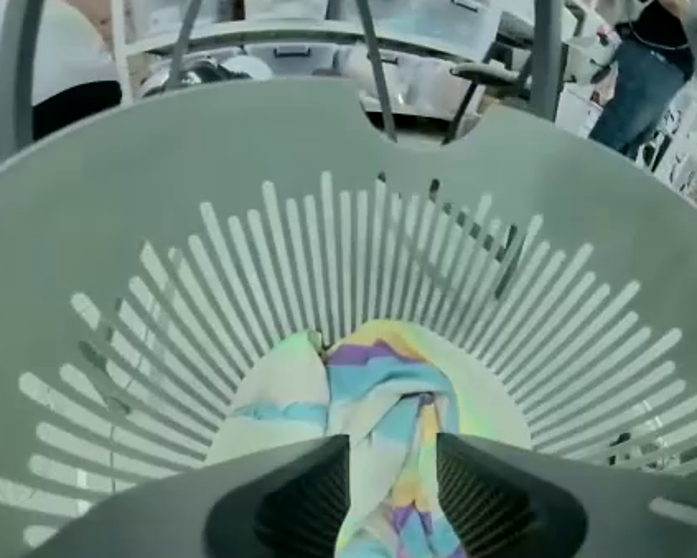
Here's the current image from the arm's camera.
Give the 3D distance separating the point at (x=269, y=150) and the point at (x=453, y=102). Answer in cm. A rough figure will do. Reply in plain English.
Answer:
approx 162 centimeters
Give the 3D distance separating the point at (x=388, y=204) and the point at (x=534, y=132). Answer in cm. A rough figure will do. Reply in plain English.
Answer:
approx 12 centimeters
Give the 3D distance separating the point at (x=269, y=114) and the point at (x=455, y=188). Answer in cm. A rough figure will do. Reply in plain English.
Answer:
approx 13 centimeters
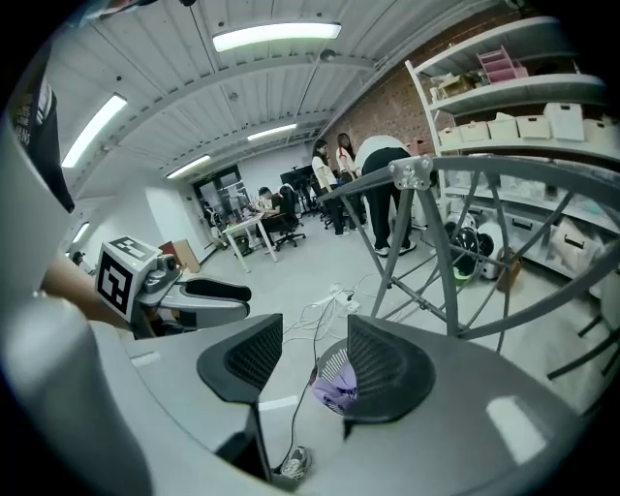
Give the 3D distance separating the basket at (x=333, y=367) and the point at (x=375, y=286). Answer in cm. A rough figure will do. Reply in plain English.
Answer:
approx 78 centimeters
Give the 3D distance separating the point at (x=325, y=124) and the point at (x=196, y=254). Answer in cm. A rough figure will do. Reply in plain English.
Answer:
approx 529 centimeters
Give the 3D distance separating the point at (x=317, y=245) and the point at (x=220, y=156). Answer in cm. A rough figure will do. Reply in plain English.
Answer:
approx 387 centimeters
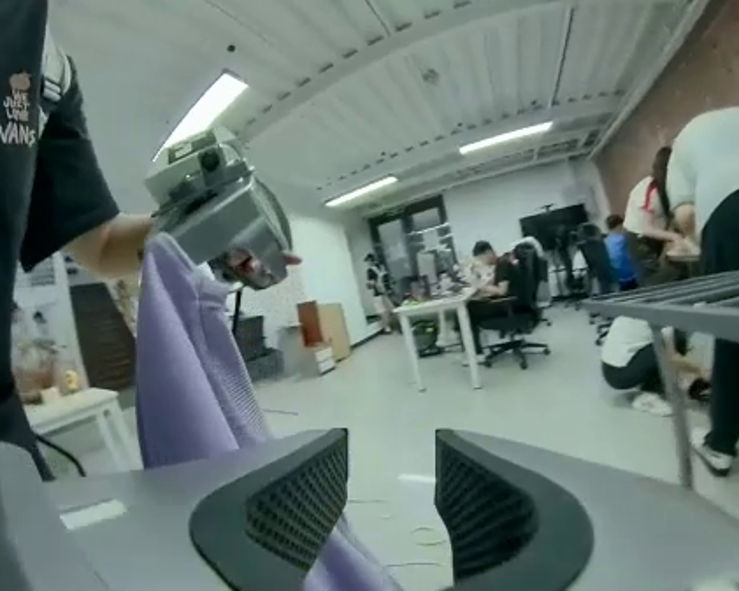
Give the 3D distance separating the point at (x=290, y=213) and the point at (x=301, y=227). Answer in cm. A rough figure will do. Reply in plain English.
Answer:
approx 28 centimeters
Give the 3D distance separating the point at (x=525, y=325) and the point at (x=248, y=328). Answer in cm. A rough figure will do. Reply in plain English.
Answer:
approx 338 centimeters
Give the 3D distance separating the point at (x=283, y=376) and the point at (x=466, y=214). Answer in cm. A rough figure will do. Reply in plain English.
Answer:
approx 406 centimeters
